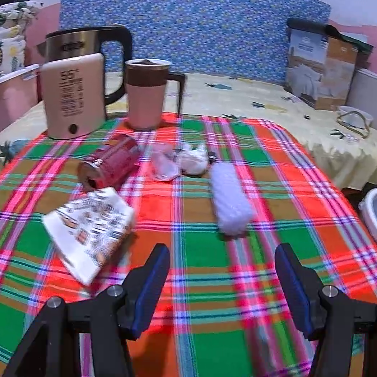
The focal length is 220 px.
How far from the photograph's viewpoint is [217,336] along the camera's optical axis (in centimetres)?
14.0

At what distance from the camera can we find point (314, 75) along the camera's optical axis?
3.484 feet

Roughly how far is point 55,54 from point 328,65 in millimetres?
1333

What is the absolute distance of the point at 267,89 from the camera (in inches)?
51.16

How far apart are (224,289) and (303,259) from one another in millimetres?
93

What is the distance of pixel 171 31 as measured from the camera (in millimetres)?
1159

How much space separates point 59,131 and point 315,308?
466 mm

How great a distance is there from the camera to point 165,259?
0.111 meters

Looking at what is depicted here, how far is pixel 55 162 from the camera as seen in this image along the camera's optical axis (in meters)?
0.310

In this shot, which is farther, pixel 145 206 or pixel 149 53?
pixel 149 53

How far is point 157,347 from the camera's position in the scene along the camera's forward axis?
13.1 centimetres

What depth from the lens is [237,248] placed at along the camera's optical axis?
0.695 feet

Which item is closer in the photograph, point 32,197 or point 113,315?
point 113,315

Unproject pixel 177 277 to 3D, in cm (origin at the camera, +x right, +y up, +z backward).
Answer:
(-1.1, -7.8, -18.4)

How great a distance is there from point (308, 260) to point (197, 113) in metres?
0.667

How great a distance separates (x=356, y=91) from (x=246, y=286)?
156.9 centimetres

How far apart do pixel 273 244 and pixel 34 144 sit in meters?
0.457

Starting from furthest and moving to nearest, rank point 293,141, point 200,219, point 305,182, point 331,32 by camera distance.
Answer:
point 331,32, point 293,141, point 305,182, point 200,219

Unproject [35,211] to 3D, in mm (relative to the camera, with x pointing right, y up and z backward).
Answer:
(-192, -27, -227)

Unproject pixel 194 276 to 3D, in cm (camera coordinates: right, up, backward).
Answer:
(0.4, -7.7, -18.5)

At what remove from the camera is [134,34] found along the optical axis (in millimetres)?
1141

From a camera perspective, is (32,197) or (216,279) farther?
(32,197)

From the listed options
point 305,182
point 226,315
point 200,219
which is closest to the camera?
point 226,315
